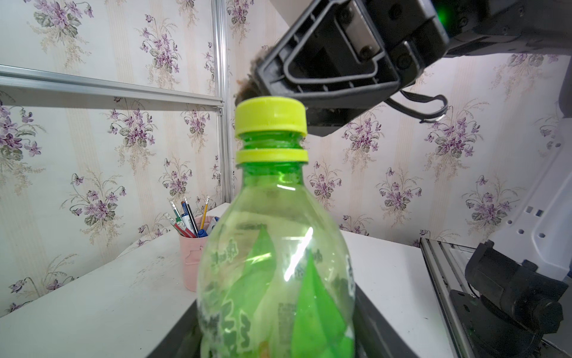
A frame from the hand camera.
1. The gripper should point straight at the yellow-green cap at <270, 117>. How far must it move in each in-plane direction (metres)?
0.005 m left and 0.073 m up in the gripper frame.
2. How far does the hand have to reach forward to get level with the yellow-green cap at <270, 117> (metres)?
It's 0.011 m.
